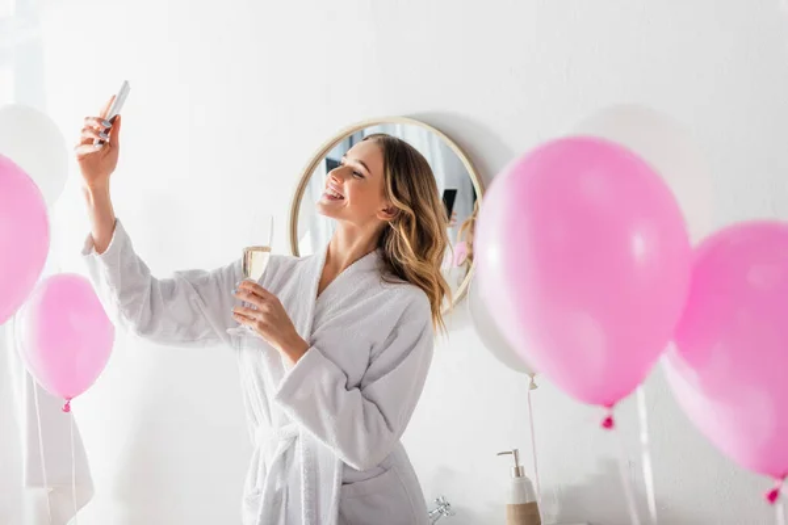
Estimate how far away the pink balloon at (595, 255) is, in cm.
116.2
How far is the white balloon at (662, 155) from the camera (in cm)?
147.8
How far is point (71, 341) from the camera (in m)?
2.020
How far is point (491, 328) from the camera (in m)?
1.850
